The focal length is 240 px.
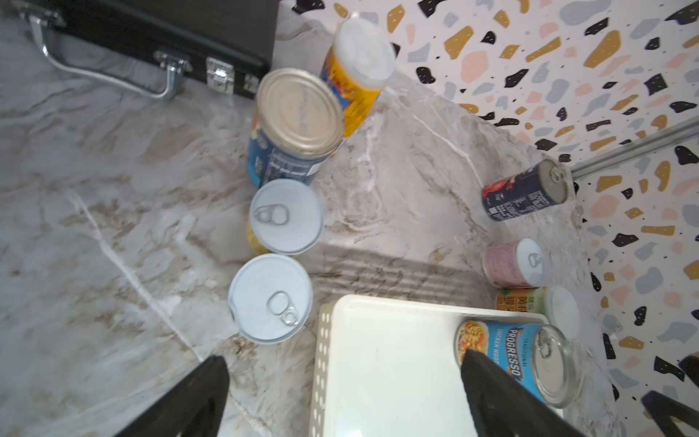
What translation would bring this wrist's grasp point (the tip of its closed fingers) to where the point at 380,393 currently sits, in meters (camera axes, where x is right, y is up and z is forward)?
(0.045, -0.144, 0.212)

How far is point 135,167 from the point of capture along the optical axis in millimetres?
253

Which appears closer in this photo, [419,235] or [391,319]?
[391,319]

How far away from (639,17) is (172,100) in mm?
685

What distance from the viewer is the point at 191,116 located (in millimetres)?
287

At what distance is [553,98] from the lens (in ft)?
1.716

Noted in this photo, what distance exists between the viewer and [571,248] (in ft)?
1.932

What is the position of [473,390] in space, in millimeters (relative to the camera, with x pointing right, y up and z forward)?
(46, -54, 88)

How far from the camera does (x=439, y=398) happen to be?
1.119 ft

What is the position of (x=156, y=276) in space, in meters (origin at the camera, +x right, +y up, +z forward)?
(-0.184, -0.045, 0.240)

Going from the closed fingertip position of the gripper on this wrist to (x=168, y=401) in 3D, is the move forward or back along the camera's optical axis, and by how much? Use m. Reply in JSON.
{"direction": "back", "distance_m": 0.026}

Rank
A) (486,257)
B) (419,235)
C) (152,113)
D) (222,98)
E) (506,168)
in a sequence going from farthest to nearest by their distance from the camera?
(506,168), (486,257), (419,235), (222,98), (152,113)

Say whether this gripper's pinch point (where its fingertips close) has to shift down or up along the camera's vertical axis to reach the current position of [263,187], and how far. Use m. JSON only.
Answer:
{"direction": "up", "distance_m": 0.088}

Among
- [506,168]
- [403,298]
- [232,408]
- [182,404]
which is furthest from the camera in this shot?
[506,168]

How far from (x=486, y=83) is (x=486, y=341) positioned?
46.8 cm

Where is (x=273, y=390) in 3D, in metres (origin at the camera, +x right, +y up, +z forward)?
(-0.076, -0.162, 0.260)

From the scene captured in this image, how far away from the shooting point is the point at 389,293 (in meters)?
0.347

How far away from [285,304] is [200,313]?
0.311ft

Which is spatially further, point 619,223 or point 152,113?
point 619,223

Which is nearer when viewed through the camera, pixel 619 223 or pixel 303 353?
pixel 303 353

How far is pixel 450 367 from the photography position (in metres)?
0.360

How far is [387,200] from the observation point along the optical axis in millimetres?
383

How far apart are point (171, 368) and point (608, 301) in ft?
2.992

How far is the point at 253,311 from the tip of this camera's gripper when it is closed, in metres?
0.146

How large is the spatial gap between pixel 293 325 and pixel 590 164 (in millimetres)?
896

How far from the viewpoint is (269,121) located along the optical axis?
20.7 cm

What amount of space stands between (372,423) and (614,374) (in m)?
0.680
